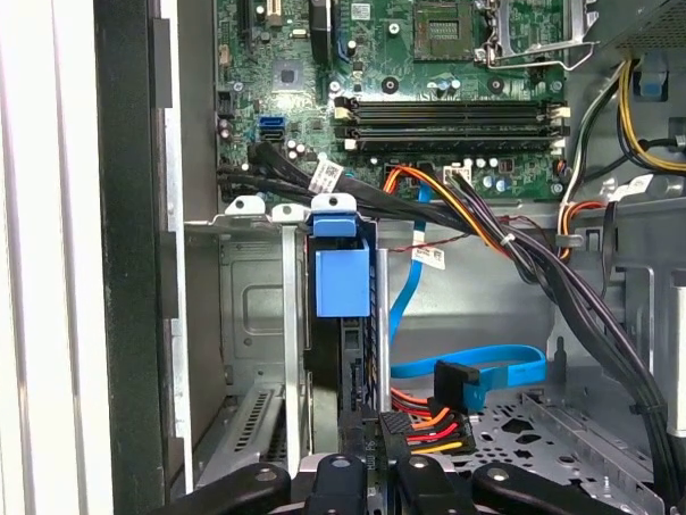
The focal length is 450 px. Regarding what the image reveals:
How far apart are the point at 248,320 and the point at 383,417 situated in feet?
0.613

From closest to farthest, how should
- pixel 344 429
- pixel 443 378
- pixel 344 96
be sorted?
1. pixel 344 429
2. pixel 443 378
3. pixel 344 96

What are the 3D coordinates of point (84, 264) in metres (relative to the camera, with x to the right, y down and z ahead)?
(-0.191, 0.005, 0.330)

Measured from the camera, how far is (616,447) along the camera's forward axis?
25.9cm

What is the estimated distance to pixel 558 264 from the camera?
251mm

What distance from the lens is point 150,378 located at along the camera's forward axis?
0.159m

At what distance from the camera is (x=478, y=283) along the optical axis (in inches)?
13.41

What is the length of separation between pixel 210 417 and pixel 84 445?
144 mm

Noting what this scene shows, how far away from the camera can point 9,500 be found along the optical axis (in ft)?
1.090

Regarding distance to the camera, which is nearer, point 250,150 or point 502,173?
point 250,150

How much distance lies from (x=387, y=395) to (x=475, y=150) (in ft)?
0.641

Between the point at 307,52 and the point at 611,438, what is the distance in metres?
0.318

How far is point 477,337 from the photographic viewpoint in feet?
1.117

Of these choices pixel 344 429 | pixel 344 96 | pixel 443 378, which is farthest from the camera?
pixel 344 96

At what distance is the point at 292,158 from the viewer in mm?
307

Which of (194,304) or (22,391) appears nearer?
(194,304)

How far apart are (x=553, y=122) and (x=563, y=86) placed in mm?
28

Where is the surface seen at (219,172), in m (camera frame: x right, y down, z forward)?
(-0.081, -0.056, 0.295)

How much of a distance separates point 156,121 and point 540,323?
0.982 ft

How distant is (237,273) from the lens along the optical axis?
1.077 feet

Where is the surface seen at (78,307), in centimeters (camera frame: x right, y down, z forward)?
(-19.6, 3.7, 33.1)

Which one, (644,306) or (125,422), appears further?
(644,306)

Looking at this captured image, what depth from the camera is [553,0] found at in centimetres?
31.6
